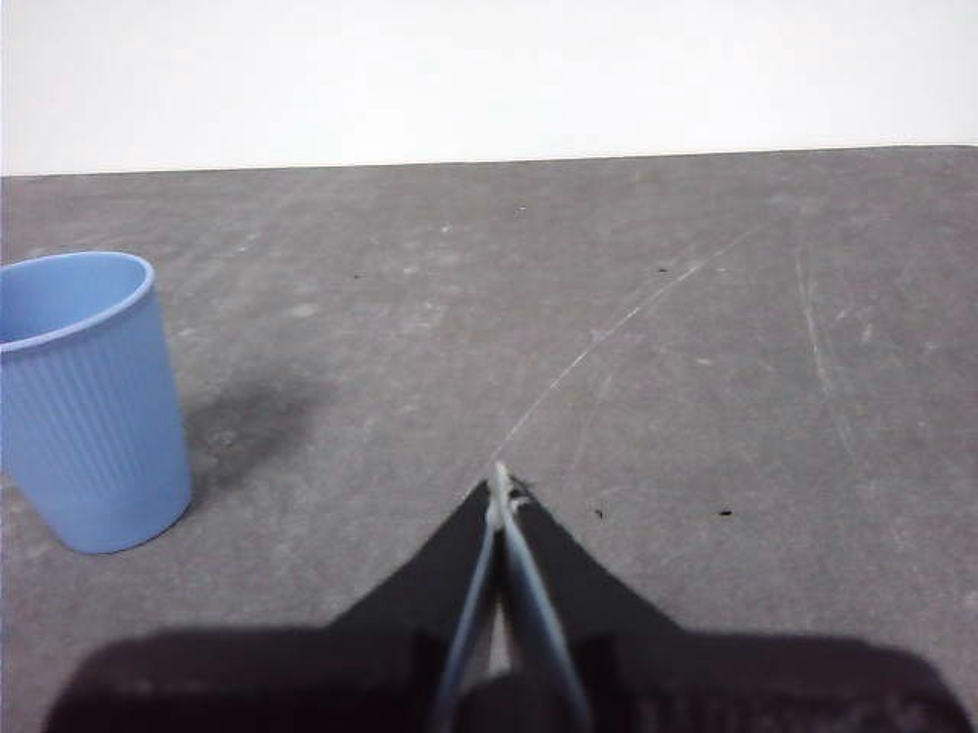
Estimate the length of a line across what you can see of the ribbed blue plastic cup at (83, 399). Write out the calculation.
Actual size ~ 12.7 cm
Endpoints: (59, 256), (110, 551)
Apparent size = sqrt((110 - 59)**2 + (551 - 256)**2) = 299 px
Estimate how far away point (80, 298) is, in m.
0.301
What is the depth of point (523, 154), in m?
0.715
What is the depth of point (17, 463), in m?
0.258
